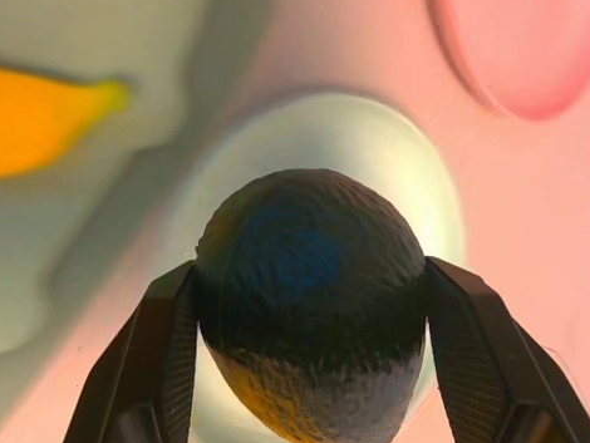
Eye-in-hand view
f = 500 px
The camera's distance to pixel (496,427) comes out to 83 millimetres.
The distance of pixel (585,14) from pixel (496,427) is about 393 millimetres.
The dark green avocado seen at (309,301) has a depth from the camera of 101 millimetres.
When pixel (507,290) and pixel (50,68) are compared by camera distance, the farther is pixel (507,290).
Pixel (114,309) is at a depth of 203 millimetres.
In the depth comparison of pixel (429,18) and pixel (585,14), the closer one is pixel (429,18).
